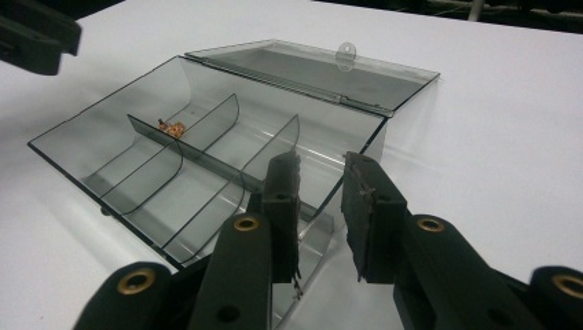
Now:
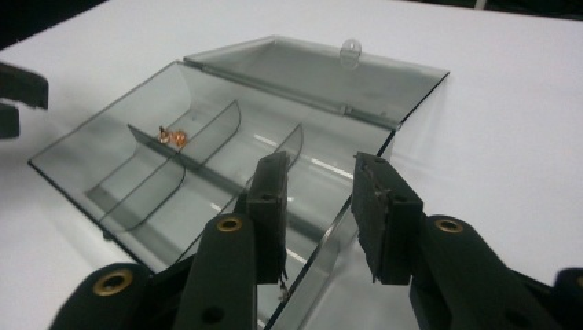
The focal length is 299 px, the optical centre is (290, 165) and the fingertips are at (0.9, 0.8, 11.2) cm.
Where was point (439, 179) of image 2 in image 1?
[428, 170]
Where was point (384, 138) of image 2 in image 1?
[376, 125]
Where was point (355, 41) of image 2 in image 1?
[350, 45]
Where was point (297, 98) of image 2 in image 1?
[294, 89]
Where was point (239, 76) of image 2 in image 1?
[239, 70]
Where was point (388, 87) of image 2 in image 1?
[381, 86]
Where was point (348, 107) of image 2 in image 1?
[343, 97]
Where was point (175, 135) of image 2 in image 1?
[174, 127]
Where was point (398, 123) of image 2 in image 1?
[390, 110]
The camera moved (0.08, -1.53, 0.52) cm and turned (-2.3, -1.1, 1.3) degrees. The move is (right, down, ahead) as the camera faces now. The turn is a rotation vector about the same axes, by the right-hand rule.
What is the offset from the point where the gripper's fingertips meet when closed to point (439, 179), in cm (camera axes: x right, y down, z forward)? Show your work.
Match in image 1: (428, 170)
Lens distortion: small
With the camera's turn undone = (428, 170) rotated by (2.3, 1.1, -1.3) degrees = (435, 155)
Disparity in y = 155 − 179 = -24 px
Pixels from centre = 155 − 165 = -10 px
Depth = (focal length × move down − pixels from centre × move ahead) / disparity = (299 × (-1.53) − (-10) × 0.52) / (-24) = (-457.47 − (-5.2)) / (-24) = -452.27 / (-24) = 18.8 cm
Right of the camera = (x − centre x) × depth / focal length = (439 − 290) × 18.8 / 299 = 9.4 cm
Down from the camera = (y − centre y) × depth / focal length = (179 − 165) × 18.8 / 299 = 0.9 cm
From the fingertips = (right, down, depth) − fingertips = (9.4, 0.9, 18.8) − (0.9, 0.8, 11.2) = (8.5, 0.1, 7.6) cm
Would closing now pinch that exact spot? no
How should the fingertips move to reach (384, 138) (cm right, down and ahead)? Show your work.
Match in image 1: (376, 125)
Lens distortion: small
With the camera's turn undone = (376, 125) rotated by (2.3, 1.1, -1.3) degrees = (382, 110)
Disparity in y = 110 − 138 = -28 px
Pixels from centre = 110 − 165 = -55 px
Depth = (focal length × move down − pixels from centre × move ahead) / disparity = (299 × (-1.53) − (-55) × 0.52) / (-28) = (-457.47 − (-28.6)) / (-28) = -428.87 / (-28) = 15.3 cm
Right of the camera = (x − centre x) × depth / focal length = (384 − 290) × 15.3 / 299 = 4.8 cm
Down from the camera = (y − centre y) × depth / focal length = (138 − 165) × 15.3 / 299 = -1.4 cm
From the fingertips = (right, down, depth) − fingertips = (4.8, -1.4, 15.3) − (0.9, 0.8, 11.2) = (3.9, -2.2, 4.1) cm
Would closing now pinch that exact spot? no
